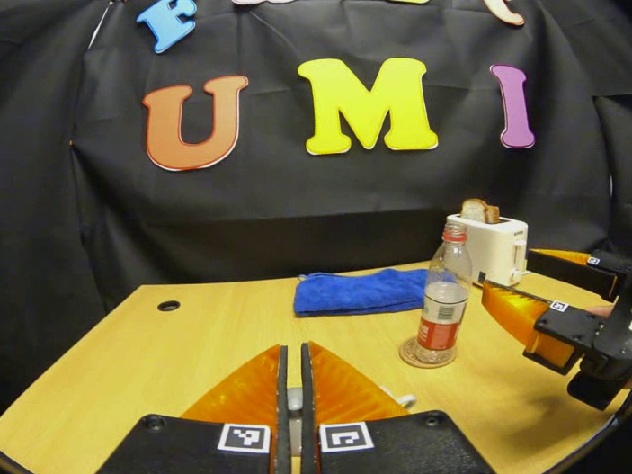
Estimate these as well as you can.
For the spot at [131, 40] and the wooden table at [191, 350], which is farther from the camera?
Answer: spot at [131, 40]
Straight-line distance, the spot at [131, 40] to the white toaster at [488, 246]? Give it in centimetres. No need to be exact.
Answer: 122
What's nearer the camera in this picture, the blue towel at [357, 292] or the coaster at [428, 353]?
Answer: coaster
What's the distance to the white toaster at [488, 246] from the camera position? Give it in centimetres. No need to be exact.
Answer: 53
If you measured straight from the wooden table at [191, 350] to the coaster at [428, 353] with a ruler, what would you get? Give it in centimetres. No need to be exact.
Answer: 36
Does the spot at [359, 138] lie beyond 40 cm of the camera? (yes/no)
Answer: Yes
